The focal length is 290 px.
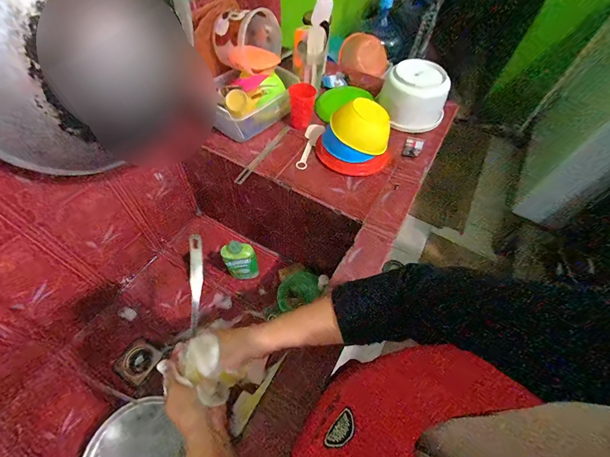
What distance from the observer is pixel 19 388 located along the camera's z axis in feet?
2.332

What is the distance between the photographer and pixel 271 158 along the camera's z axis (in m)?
0.791

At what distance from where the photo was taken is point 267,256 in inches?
40.44

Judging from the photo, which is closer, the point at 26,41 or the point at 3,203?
the point at 26,41

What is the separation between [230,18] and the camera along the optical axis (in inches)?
29.25

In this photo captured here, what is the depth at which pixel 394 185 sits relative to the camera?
77.5 centimetres

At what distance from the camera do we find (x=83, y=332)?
32.47 inches

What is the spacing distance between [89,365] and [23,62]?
80.6 cm

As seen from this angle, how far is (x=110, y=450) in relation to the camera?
639mm

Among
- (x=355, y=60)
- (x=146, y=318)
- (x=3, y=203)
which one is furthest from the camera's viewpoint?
(x=355, y=60)

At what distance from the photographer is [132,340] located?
0.903 m

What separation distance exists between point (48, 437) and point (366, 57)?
68.86 inches

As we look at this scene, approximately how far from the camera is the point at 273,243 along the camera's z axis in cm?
103.7

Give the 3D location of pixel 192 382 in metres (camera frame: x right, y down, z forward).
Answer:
(-0.156, 0.213, 0.397)

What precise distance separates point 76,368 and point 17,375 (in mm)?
124

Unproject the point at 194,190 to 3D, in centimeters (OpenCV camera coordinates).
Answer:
(-38.3, -13.0, 99.8)

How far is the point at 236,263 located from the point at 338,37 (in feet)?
5.320

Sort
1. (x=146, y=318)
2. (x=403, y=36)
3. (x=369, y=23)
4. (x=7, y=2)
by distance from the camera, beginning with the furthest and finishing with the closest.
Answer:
1. (x=403, y=36)
2. (x=369, y=23)
3. (x=146, y=318)
4. (x=7, y=2)

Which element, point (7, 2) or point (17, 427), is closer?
point (7, 2)

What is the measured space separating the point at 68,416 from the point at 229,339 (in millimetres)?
733

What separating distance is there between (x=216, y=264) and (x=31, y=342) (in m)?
0.516

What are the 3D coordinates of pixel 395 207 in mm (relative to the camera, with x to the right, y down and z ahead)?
(226, -52, 733)
